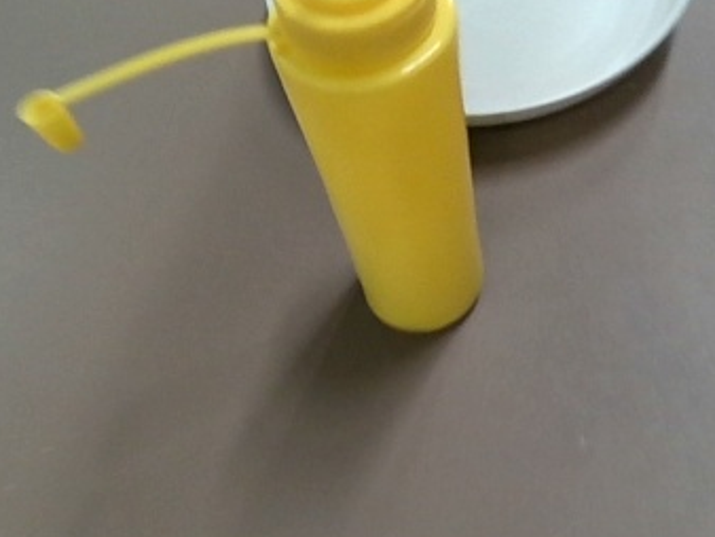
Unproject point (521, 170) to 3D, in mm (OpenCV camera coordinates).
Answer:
(69, -41, 339)

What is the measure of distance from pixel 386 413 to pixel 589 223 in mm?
111

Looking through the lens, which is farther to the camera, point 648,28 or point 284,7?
point 648,28

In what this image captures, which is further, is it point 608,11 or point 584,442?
point 608,11

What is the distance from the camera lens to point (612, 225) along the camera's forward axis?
0.32 meters

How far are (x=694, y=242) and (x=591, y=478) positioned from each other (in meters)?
0.10

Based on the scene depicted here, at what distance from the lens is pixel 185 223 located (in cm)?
35.8

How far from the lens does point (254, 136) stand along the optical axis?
37.6 centimetres

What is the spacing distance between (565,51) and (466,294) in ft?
0.44

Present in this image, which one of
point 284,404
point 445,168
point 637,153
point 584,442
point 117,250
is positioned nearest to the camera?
point 445,168

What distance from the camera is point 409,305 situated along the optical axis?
290 millimetres

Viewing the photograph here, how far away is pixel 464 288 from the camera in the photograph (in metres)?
0.29

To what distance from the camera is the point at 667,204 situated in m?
0.32

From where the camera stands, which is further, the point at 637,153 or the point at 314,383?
the point at 637,153

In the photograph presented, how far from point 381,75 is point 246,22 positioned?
0.787ft

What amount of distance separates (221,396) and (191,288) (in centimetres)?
5.1

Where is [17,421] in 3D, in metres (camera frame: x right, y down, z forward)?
(-0.126, 0.058, 0.324)

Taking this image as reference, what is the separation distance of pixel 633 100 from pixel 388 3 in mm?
196

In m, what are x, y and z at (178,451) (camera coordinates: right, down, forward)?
(-0.064, 0.066, 0.305)

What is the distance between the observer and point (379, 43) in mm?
190

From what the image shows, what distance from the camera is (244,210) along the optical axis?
0.36 meters

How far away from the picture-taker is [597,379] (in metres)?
0.29

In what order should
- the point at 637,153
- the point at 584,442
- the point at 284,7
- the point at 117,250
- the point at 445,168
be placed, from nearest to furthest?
the point at 284,7 → the point at 445,168 → the point at 584,442 → the point at 637,153 → the point at 117,250
